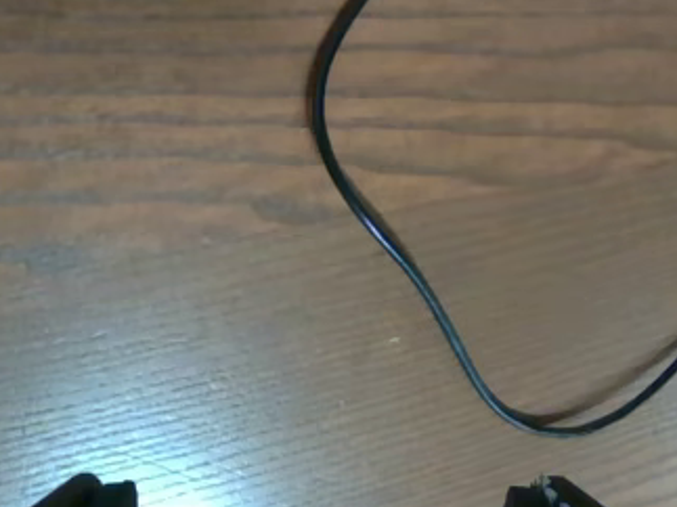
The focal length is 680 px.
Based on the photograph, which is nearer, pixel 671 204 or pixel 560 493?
pixel 560 493

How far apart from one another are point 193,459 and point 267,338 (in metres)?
0.05

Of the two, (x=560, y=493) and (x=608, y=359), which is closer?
(x=560, y=493)

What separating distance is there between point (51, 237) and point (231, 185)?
63mm

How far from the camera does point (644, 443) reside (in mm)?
340

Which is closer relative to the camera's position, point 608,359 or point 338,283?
point 338,283

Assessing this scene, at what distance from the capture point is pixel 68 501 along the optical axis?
8.1 cm

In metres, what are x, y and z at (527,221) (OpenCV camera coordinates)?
(0.081, -0.014, 0.296)

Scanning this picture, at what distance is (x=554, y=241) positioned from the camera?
303mm

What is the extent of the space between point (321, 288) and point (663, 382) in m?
0.19

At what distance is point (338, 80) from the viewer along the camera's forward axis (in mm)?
254

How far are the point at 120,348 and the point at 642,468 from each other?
0.26m

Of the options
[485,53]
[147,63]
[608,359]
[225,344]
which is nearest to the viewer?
[147,63]

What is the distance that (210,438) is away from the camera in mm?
250

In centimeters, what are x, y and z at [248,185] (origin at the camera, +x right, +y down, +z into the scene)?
(-3.3, -2.4, 24.5)

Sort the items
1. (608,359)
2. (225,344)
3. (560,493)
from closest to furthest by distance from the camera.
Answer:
(560,493)
(225,344)
(608,359)

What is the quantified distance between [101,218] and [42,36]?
0.196 ft

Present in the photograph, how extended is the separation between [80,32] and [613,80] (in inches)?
8.76

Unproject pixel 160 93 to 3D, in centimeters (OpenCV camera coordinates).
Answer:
(-6.0, -5.4, 23.0)

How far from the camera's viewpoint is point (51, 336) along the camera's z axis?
22.4 centimetres

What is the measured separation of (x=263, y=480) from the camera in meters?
0.26

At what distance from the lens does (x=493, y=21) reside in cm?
27.8

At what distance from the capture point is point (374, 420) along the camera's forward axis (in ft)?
0.91
